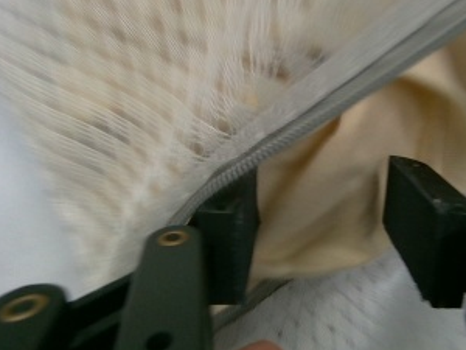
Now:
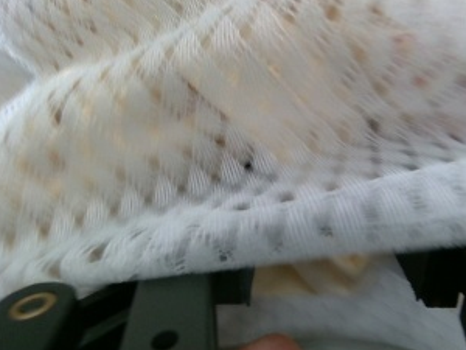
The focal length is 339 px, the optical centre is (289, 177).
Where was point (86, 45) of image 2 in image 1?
out of view
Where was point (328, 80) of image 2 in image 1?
out of view
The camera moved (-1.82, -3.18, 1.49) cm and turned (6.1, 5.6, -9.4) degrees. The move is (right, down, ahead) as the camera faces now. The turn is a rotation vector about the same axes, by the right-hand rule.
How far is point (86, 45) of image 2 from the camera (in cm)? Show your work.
In image 1: out of view, so can't triangulate
Depth: about 9.6 cm
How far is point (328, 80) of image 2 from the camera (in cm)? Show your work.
In image 1: out of view, so can't triangulate
Depth: about 8.6 cm
